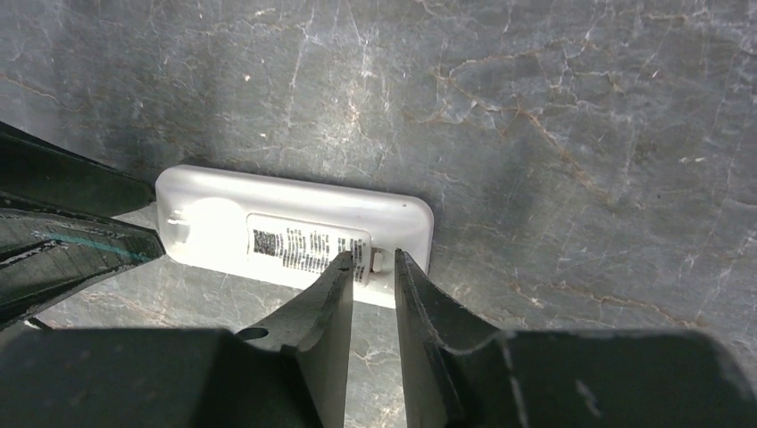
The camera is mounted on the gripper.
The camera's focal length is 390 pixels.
1. Checking alignment with the label: does the arm go left or right?
Left
2. What's the approach-axis offset to the label from the fingertips?
1.3 cm
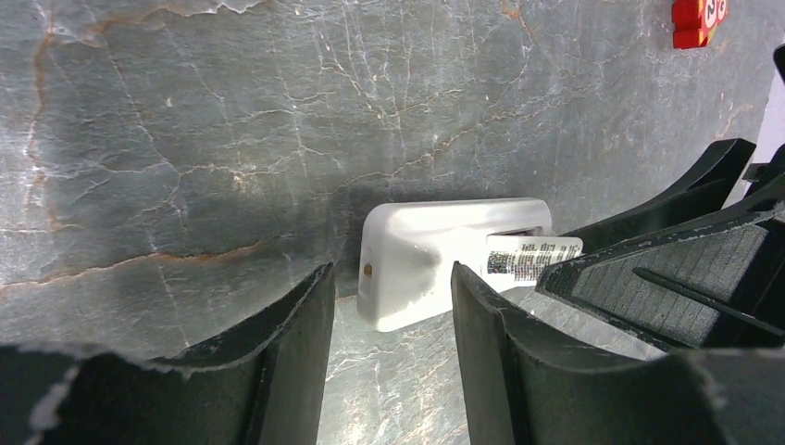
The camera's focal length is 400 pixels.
3. Checking alignment with the red block: does the arm go left or right?
Right
4. What's the approach-axis offset to the red block from the fingertips?
23.8 cm
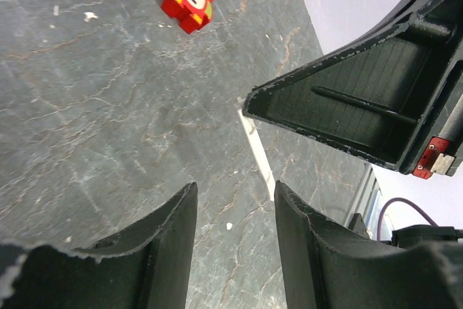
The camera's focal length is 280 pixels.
5. Checking alignment with the red block: does the arm go left or right?
Left
6. What's the approach-axis offset to the red block from the fingertips?
18.5 cm
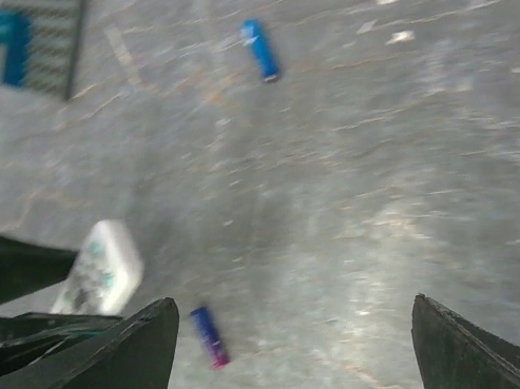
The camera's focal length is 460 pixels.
7. Checking alignment with the remote control seen at [102, 281]: does the arm go left or right?
Left
8. What's the approach-axis offset to the remote control seen at [102, 281] from the fingertips?
8.2 cm
